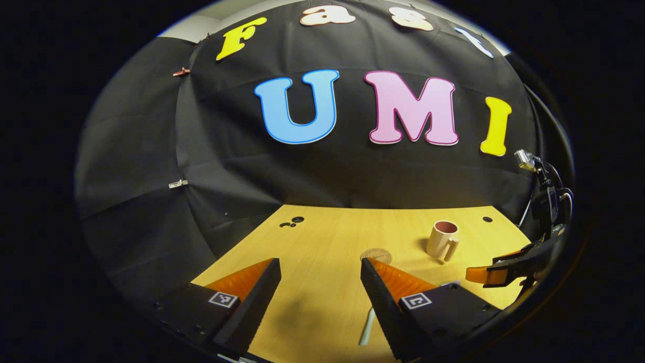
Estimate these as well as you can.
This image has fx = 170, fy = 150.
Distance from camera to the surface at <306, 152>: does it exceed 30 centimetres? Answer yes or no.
Yes
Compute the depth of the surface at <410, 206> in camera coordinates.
About 65.1 centimetres
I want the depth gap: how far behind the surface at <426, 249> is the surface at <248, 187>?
About 33.7 centimetres
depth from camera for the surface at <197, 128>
About 60.0 centimetres
